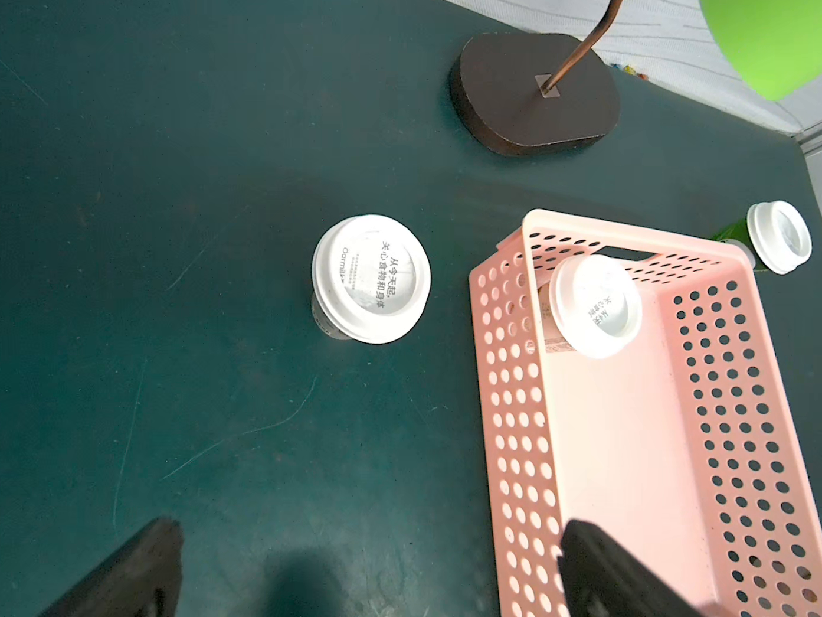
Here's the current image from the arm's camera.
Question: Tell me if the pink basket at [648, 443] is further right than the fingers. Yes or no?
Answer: yes

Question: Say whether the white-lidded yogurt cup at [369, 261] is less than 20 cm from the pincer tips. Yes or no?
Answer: yes

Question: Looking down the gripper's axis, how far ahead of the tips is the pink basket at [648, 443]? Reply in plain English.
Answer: The remaining forward travel before the fingers are even with the pink basket at [648, 443] is 21.7 cm.

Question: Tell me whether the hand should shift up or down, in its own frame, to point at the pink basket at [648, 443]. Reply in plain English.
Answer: In the gripper's own frame, pointing straight at the pink basket at [648, 443] requires the gripper to move down.

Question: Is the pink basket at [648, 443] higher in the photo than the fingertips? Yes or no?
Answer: Yes.

